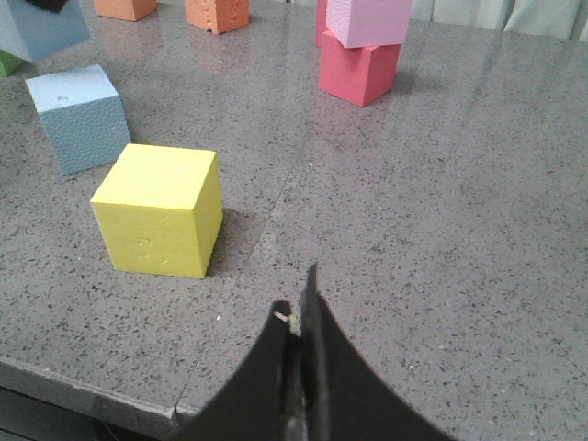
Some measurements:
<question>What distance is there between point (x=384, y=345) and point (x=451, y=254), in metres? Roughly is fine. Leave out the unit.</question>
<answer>0.10</answer>
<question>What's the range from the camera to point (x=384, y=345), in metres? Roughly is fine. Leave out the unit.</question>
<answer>0.27</answer>
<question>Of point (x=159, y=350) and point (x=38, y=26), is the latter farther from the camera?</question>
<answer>Yes</answer>
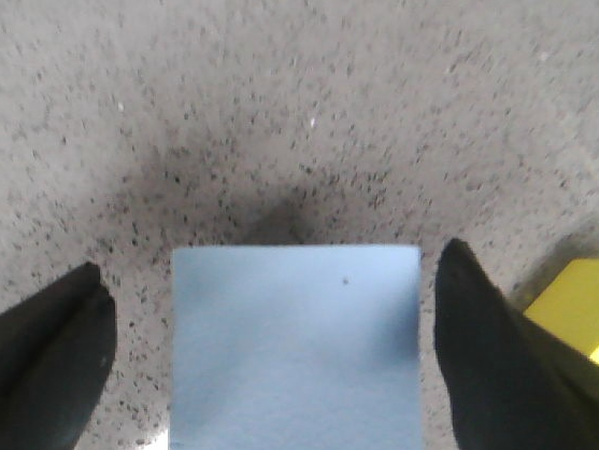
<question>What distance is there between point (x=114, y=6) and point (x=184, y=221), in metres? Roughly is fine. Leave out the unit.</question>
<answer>0.11</answer>
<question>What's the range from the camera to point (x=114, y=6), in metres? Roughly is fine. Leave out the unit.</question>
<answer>0.24</answer>
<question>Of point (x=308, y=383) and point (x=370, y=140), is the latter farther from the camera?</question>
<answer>Yes</answer>
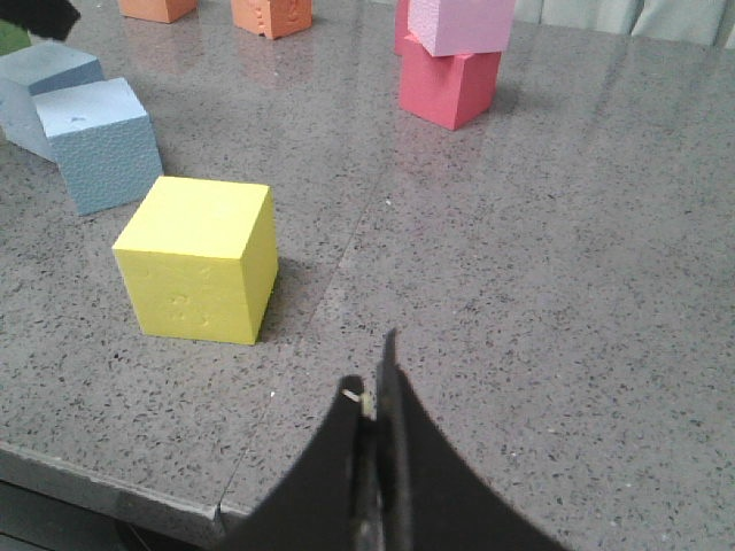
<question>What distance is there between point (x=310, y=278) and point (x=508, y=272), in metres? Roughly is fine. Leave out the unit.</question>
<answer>0.12</answer>
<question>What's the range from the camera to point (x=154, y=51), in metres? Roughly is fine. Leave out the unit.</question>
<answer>0.57</answer>
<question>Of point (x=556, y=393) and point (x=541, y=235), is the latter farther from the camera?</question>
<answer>Yes</answer>
